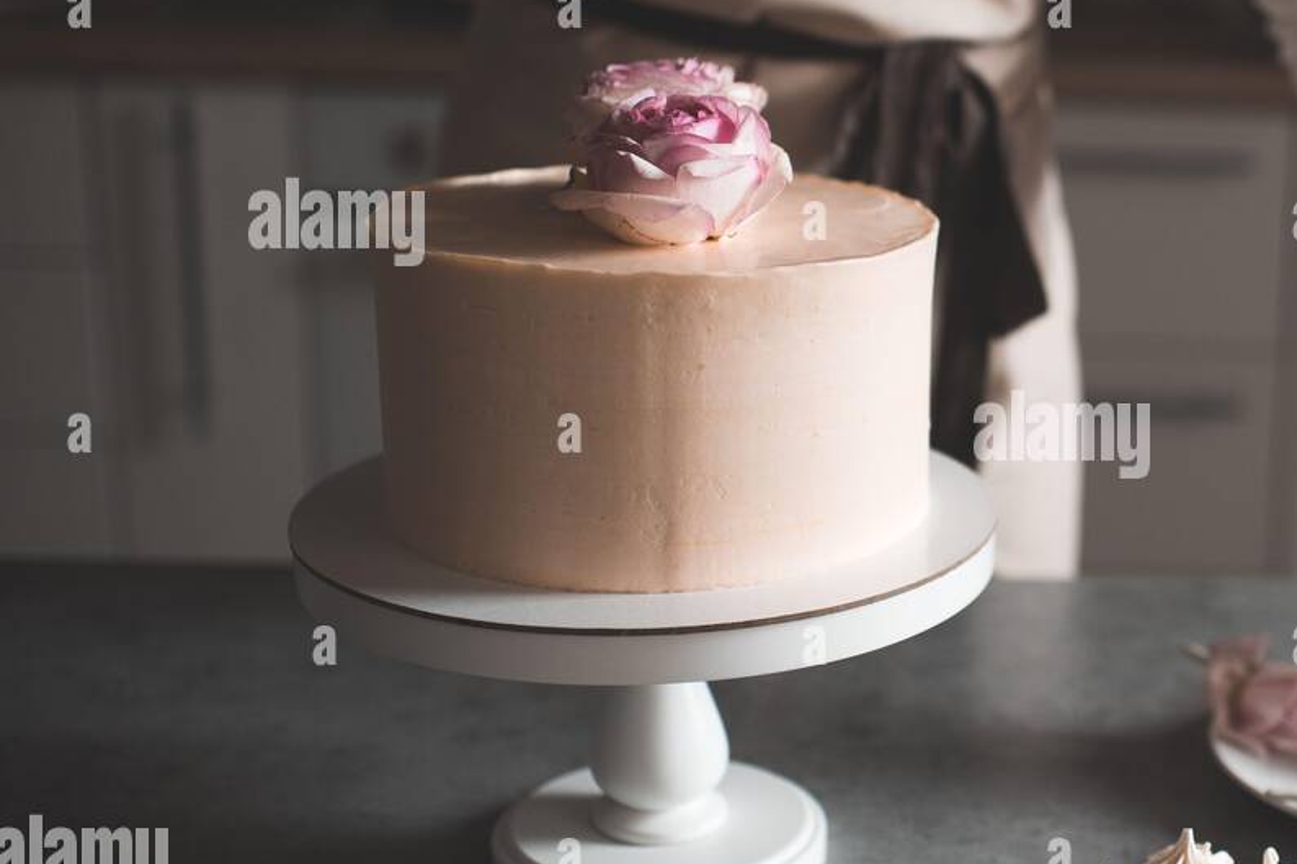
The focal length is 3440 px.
**Can you tell how far the cake at pixel (x=657, y=387) is from the camera? No need to be exact.**
Estimated at 1.3 m.

**Which object has the greater depth, the spot at (x=1170, y=301) or the white cake stand at pixel (x=657, y=696)?**
The more distant is the spot at (x=1170, y=301).

**Need depth of the spot at (x=250, y=639) from the camera. No need to be exact.**
Close to 1.6 m.

**depth from camera for the spot at (x=1258, y=314)
No need to be exact.**
Around 2.7 m.

**What's the depth to the spot at (x=1261, y=306)? No need to be exact.**
Approximately 2.7 m.

**distance from the cake at pixel (x=657, y=387) to the spot at (x=1261, y=306)? No need to be exact.**
Around 1.5 m.

